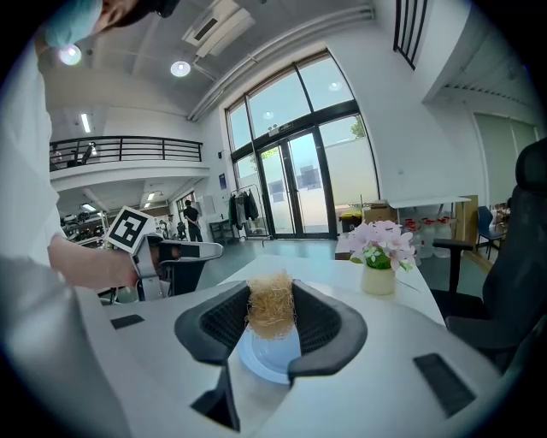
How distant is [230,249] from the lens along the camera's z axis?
325.7 cm

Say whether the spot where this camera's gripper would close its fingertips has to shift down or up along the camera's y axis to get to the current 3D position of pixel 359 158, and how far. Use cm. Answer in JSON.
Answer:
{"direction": "up", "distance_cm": 113.5}

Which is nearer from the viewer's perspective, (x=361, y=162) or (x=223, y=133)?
(x=361, y=162)

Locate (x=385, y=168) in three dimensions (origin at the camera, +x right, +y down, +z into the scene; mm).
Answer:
(1831, -773, 1592)

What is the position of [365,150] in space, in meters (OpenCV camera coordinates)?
(1.757, -1.230, 1.921)

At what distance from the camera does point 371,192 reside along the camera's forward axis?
6.610ft

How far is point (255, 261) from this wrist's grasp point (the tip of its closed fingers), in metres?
0.569

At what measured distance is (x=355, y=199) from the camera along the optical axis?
220.3 centimetres

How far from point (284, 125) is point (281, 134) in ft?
0.770

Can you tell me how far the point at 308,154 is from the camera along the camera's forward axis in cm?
254.0

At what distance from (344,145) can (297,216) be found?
180.2cm

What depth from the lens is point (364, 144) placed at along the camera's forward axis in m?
1.903

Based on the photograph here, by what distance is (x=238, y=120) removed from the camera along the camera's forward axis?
3.349 meters

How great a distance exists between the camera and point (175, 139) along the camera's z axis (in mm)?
3187

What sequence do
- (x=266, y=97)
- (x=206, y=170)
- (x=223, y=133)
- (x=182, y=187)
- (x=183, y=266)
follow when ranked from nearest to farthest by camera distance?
(x=183, y=266) → (x=266, y=97) → (x=223, y=133) → (x=206, y=170) → (x=182, y=187)

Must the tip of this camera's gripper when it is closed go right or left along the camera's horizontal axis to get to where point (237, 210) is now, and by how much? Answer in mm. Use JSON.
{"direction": "left", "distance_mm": 874}

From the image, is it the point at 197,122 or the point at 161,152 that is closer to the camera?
the point at 161,152

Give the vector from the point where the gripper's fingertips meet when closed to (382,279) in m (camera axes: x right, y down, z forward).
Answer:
(0.291, 0.108, 0.141)

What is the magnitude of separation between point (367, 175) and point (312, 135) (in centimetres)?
137.9

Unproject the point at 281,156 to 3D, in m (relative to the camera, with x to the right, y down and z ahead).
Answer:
(0.253, -1.415, 2.857)

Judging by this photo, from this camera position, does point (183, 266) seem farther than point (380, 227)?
No

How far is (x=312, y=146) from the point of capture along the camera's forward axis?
2.466m

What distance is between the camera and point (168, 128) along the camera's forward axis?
3.004 metres

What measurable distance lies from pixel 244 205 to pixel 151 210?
5.283 meters

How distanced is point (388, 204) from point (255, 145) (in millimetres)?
3167

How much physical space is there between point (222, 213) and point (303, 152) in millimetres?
2946

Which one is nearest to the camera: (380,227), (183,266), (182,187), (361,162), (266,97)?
(183,266)
